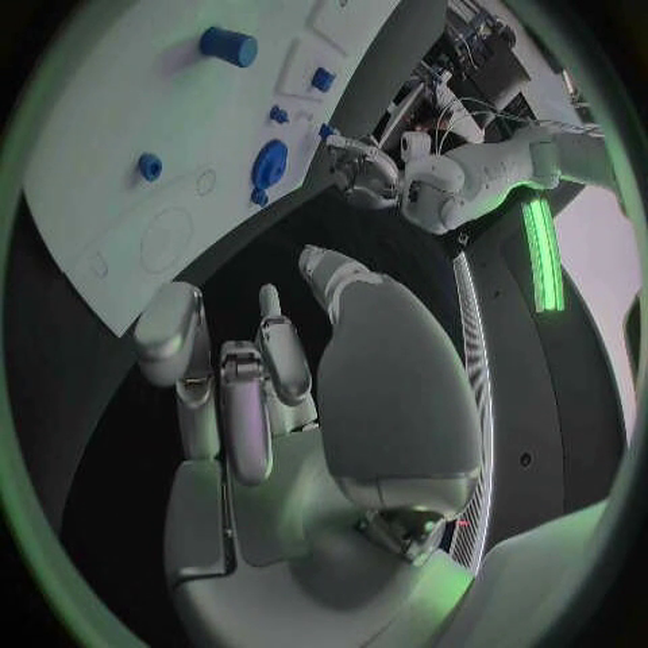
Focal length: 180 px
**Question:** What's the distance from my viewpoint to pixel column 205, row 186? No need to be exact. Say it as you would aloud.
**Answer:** fifteen centimetres

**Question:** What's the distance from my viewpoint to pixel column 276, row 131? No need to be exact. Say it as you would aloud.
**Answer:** eighteen centimetres

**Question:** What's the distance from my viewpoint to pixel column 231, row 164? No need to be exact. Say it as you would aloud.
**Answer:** sixteen centimetres

